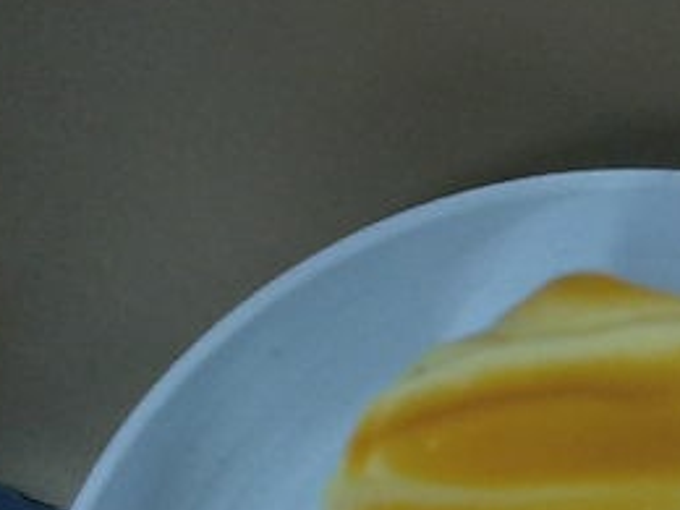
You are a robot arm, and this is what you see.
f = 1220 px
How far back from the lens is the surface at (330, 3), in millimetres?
~222 millimetres
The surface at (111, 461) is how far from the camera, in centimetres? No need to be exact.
~20 centimetres
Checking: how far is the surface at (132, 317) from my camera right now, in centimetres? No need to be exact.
~23 centimetres
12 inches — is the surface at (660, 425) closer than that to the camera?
yep
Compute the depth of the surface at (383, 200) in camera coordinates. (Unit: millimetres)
~220 millimetres
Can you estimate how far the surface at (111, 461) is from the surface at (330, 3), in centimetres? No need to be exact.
~9 centimetres
